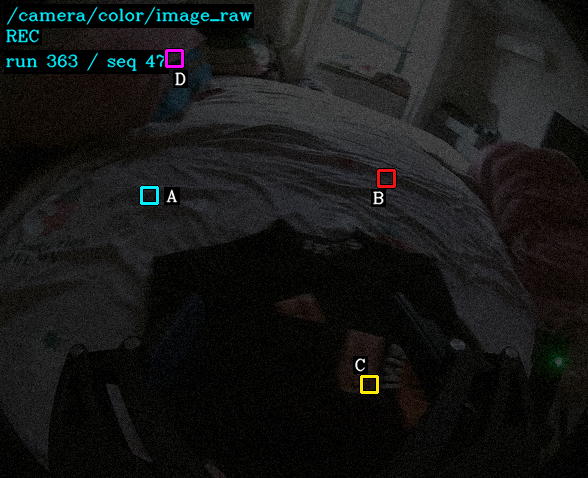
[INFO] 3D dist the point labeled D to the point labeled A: 47 cm
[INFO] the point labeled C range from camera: 18 cm
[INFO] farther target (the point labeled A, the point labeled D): the point labeled D
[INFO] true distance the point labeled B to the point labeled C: 48 cm
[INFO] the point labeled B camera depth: 53 cm
